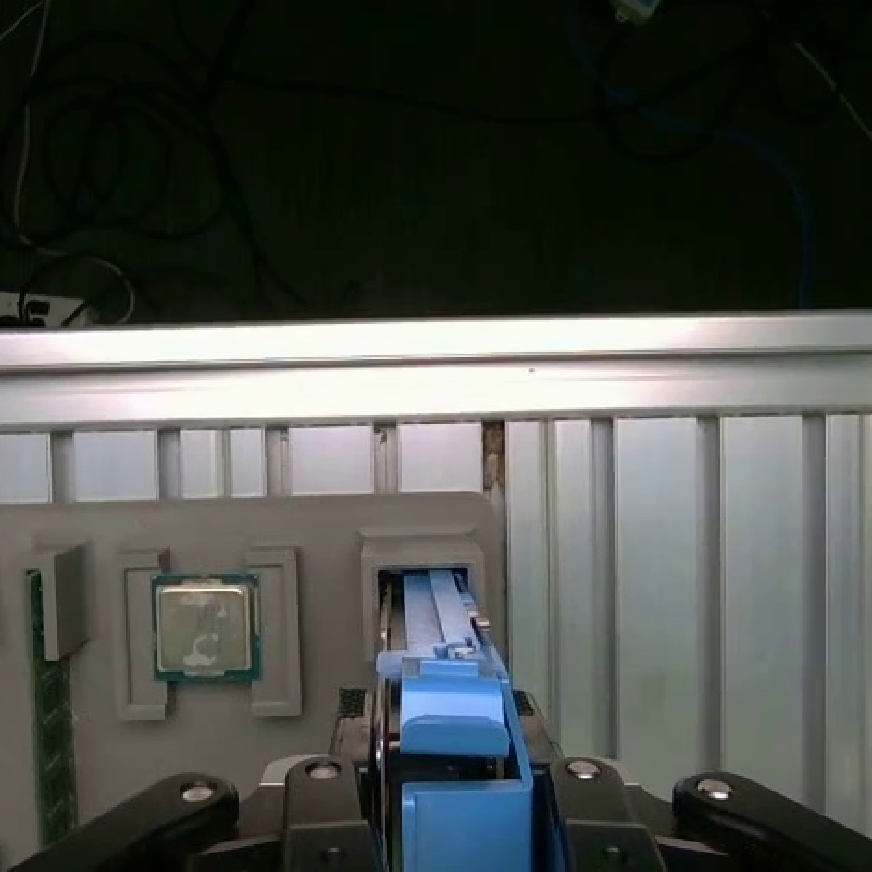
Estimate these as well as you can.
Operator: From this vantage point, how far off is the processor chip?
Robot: 250 millimeters
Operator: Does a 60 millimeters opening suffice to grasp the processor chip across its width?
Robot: yes
